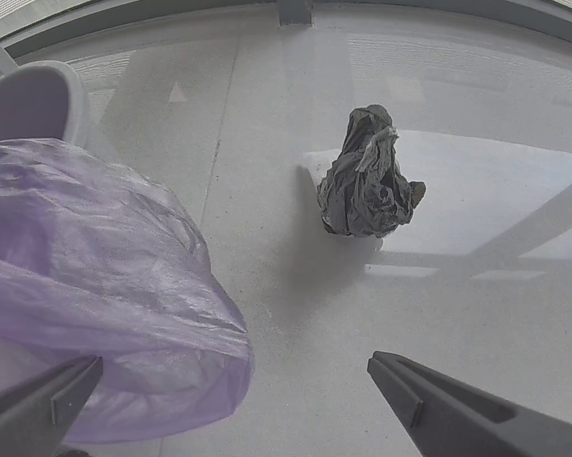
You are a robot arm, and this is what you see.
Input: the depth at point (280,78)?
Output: Roughly 42.1 cm
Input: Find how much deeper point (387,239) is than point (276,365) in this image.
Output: Roughly 4.5 cm
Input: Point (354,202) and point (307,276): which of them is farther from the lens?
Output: Point (307,276)
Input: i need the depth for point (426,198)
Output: Roughly 34.6 cm
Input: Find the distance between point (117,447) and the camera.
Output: Roughly 24.7 cm
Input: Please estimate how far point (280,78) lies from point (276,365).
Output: Roughly 39.7 cm
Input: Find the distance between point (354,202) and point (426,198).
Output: Roughly 17.3 cm
